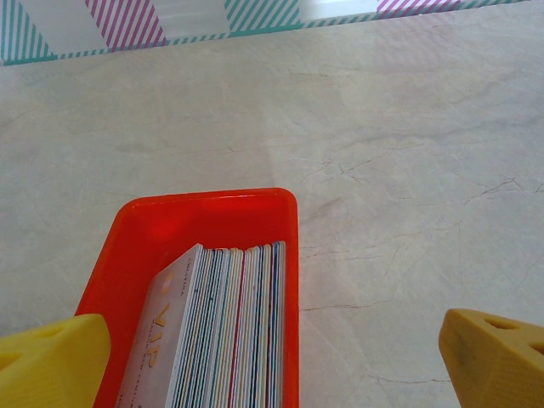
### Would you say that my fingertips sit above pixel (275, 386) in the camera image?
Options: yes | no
yes

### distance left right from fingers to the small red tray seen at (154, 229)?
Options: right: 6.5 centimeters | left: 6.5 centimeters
left: 6.5 centimeters

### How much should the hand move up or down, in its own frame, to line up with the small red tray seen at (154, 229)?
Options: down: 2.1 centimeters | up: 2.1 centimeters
down: 2.1 centimeters

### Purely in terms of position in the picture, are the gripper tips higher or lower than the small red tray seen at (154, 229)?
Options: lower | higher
lower

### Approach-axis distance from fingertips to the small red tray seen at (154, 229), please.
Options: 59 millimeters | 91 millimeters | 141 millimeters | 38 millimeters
91 millimeters

